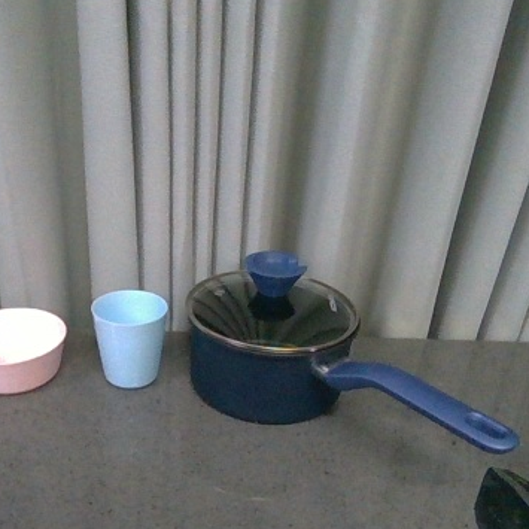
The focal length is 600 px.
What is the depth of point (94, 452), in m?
0.52
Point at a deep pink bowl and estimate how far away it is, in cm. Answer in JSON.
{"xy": [14, 365], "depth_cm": 57.3}
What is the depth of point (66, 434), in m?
0.54
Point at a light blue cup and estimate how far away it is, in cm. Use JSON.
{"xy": [125, 347], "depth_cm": 57.8}
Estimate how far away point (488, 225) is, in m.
0.64
